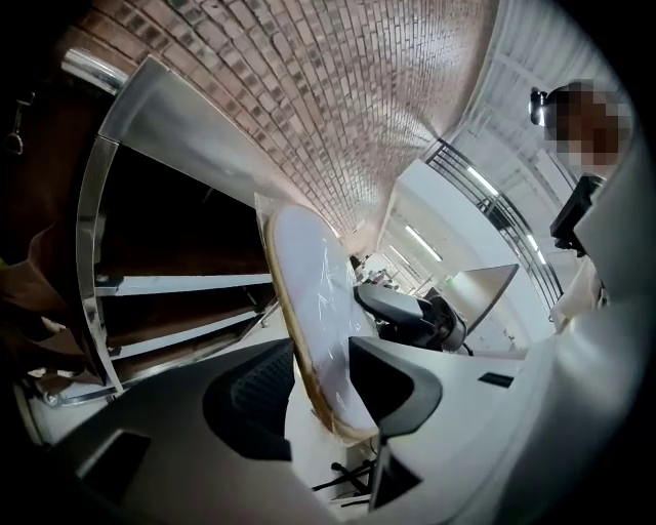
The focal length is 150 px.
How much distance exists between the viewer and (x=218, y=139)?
12.7cm

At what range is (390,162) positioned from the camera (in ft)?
5.61

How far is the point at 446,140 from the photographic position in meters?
2.28

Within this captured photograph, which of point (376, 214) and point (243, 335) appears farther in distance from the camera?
point (376, 214)

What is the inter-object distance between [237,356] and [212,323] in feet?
2.10

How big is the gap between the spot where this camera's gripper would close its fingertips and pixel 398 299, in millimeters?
81

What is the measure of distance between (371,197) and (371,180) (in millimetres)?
456

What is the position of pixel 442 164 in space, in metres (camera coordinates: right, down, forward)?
(2.431, -1.942, 2.436)

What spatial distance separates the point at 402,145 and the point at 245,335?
2504 millimetres

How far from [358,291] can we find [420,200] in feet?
9.87

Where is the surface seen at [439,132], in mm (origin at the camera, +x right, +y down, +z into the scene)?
(2208, -2425, 2058)

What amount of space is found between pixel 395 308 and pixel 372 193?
7.551 ft

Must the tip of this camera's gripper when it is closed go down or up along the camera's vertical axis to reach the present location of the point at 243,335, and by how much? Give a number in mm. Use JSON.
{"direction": "down", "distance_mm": 433}

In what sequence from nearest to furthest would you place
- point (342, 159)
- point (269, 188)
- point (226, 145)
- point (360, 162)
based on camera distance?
point (226, 145) < point (269, 188) < point (342, 159) < point (360, 162)

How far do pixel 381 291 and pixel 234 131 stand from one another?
0.805 feet

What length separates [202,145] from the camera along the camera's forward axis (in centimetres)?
11.8

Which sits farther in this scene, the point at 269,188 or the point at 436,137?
the point at 436,137

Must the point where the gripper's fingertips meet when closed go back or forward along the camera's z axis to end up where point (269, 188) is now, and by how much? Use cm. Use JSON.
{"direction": "forward", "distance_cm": 12.9}

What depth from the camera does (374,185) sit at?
192.5 cm

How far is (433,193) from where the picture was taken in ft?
7.56

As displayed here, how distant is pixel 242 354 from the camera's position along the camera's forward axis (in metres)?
0.06

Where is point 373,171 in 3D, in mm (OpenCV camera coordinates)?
(563, -998, 1595)

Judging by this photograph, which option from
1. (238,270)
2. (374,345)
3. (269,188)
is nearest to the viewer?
(374,345)

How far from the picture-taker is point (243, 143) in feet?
0.50

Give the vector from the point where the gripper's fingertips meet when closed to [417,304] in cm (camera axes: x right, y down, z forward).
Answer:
(9.5, -0.3, 4.2)

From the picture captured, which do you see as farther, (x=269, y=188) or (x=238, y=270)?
(x=238, y=270)

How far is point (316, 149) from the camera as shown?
84.3cm
